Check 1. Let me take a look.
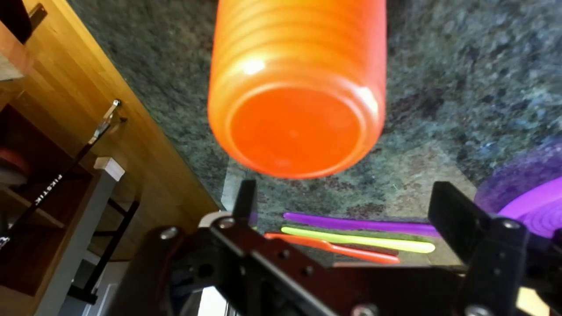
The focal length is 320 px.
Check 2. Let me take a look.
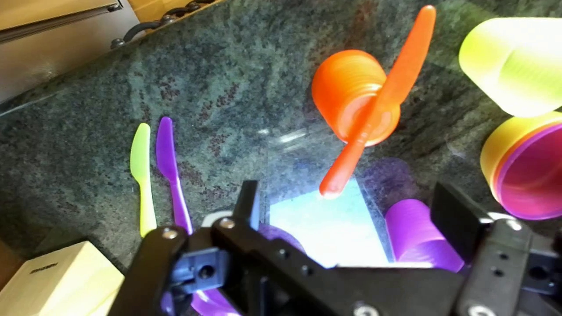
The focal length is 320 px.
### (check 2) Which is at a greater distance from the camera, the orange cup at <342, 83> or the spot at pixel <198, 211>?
That's the spot at pixel <198, 211>.

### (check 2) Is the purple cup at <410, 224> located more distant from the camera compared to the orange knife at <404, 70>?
Yes.

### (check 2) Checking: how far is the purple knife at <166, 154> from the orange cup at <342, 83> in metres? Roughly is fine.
Straight line: 0.22 m.

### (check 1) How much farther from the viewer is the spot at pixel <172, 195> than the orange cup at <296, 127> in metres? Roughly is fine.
It's 2.19 m deeper.

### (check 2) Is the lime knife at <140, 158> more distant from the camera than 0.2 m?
Yes.

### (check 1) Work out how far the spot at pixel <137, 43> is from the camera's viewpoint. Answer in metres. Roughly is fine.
That's 0.18 m.

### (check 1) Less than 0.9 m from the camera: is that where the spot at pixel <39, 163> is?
No.

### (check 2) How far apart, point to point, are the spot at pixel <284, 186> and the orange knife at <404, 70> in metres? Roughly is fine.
0.21 m or so.

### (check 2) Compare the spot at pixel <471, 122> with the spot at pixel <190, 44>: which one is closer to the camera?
The spot at pixel <190, 44> is closer to the camera.

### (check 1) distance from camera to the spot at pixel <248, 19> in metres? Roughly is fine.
Looks like 0.10 m.

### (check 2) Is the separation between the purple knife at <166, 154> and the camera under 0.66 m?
Yes.

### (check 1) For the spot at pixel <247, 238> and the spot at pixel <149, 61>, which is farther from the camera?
The spot at pixel <149, 61>, it's more distant.

